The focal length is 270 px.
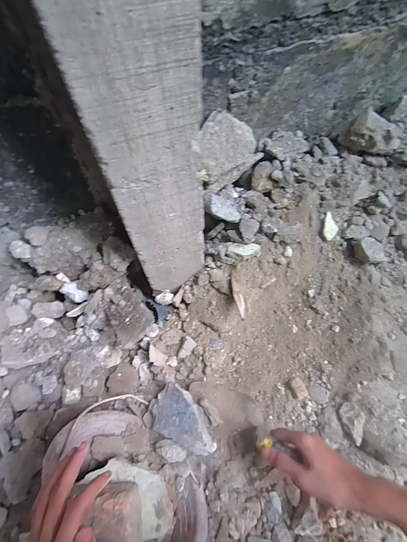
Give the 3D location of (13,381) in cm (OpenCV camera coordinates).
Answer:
(-37.3, 21.7, 52.9)

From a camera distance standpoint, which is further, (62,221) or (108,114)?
(62,221)

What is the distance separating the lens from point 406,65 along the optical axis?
0.545 meters

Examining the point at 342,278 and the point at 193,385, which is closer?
the point at 193,385

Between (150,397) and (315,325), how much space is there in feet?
1.214

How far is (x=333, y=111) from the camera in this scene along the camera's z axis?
0.569m

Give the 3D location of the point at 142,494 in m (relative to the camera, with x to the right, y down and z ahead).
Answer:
(-0.091, 0.333, 0.400)

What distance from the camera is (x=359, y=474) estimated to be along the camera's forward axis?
1.062ft

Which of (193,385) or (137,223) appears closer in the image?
(137,223)

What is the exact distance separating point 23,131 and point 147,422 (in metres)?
0.519

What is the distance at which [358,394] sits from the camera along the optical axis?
20.20 inches

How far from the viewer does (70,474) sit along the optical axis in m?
0.297

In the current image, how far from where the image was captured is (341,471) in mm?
334

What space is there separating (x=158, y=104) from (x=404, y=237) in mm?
542

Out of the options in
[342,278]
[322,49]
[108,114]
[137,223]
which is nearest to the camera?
[108,114]

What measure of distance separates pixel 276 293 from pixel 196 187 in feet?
1.015

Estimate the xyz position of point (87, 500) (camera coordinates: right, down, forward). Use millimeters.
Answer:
(-123, 243, 284)

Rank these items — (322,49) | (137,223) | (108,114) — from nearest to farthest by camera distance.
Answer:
(108,114) < (137,223) < (322,49)

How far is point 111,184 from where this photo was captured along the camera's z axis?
325 millimetres

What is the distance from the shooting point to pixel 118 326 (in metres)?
0.475

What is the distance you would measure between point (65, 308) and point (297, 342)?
0.498 m

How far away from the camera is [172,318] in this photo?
0.597 m

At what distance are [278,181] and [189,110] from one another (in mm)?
299
